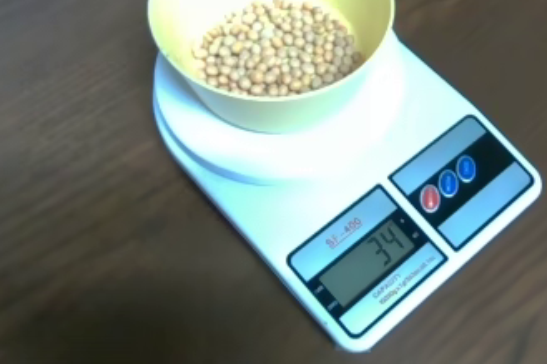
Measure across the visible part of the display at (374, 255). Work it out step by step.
True size: about 5.0 cm
Edges: (332, 292), (403, 232)
Size in the image = sqrt((403 - 332)^2 + (292 - 232)^2) = 93 px
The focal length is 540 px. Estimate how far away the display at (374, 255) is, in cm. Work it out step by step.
Depth = focal length * true size / size in the image = 540 * 5.0 / 93 = 29.0 cm
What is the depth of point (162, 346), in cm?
27.5
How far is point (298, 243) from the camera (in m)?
0.277
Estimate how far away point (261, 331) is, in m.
0.280
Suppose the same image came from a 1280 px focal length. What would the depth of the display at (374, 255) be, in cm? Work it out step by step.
Depth = focal length * true size / size in the image = 1280 * 5.0 / 93 = 68.8 cm
